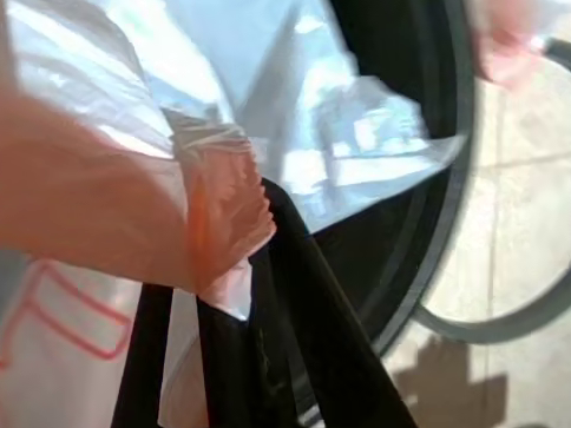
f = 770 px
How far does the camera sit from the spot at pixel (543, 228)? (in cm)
about 70.4 centimeters
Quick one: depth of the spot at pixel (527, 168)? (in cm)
about 67.9 centimeters
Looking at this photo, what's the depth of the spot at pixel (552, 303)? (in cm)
about 72.8 centimeters
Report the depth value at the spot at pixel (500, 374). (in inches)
about 28.6 inches
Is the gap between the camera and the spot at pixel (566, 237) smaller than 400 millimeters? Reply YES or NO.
NO
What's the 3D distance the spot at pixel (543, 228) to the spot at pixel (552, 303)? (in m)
about 0.073 meters
